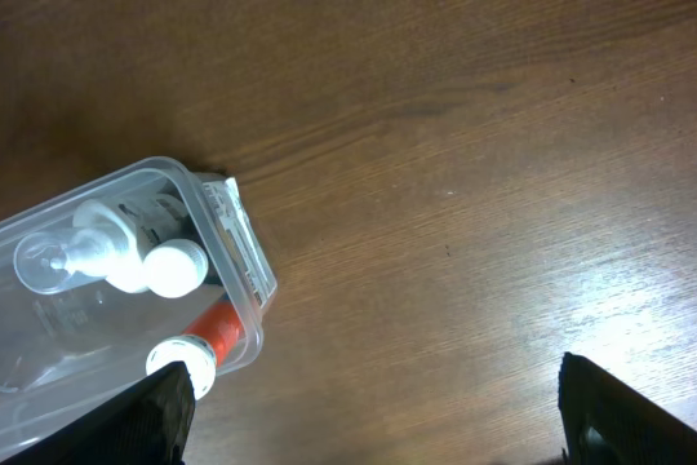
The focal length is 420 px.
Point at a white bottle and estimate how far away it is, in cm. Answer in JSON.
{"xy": [83, 253], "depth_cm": 22.1}
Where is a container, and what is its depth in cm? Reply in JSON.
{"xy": [48, 350], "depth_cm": 36.8}
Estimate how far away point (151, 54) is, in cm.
31.7
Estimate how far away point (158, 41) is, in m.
0.315
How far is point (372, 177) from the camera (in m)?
0.324
